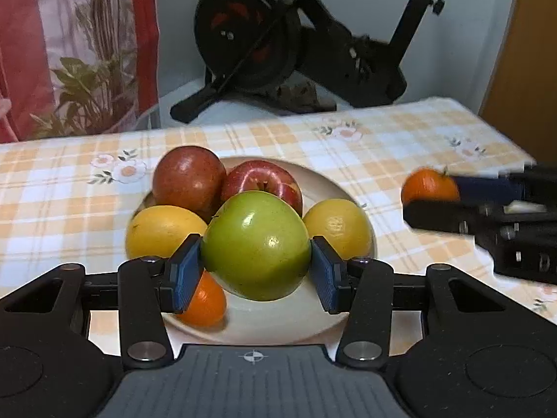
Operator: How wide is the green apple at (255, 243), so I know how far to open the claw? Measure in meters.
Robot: 0.041 m
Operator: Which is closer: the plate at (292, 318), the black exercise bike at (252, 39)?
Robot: The plate
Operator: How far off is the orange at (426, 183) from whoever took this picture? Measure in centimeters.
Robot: 18.7 cm
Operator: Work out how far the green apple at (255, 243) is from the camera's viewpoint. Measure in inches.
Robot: 5.0 in
